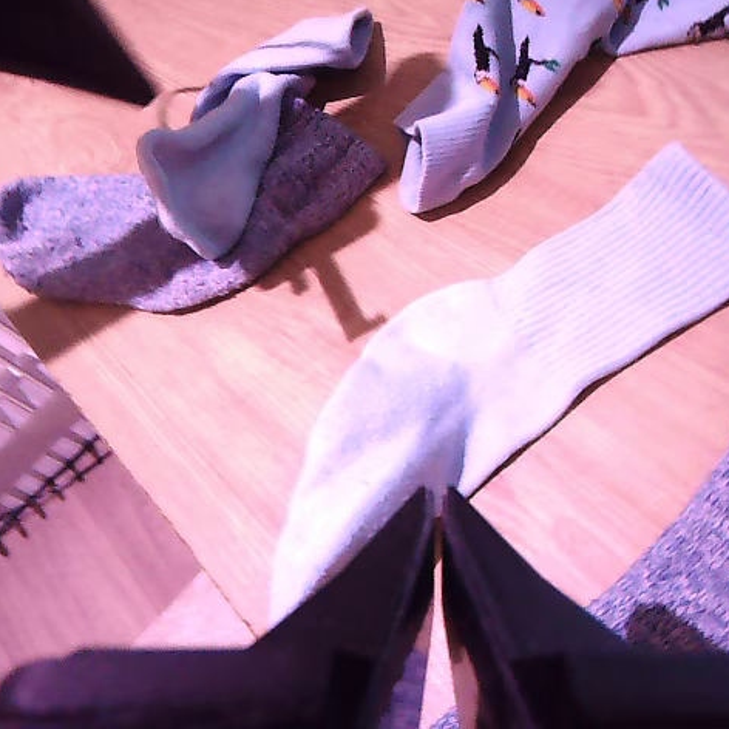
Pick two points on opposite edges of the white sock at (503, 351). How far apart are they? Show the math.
Actual size ≈ 20.2 cm
Opposite edges: (289, 510), (725, 189)
Size in the image = sqrt((725 - 289)^2 + (510 - 189)^2) = 541 px
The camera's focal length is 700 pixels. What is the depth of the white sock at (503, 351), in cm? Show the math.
Distance from the camera = focal length * actual size / size in the image = 700 * 20.2 / 541 = 26.1 cm
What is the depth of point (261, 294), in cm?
33.4
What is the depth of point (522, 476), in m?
0.250
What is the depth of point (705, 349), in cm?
25.3
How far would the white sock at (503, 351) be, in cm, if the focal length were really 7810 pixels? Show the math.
Distance from the camera = focal length * actual size / size in the image = 7810 * 20.2 / 541 = 291.6 cm
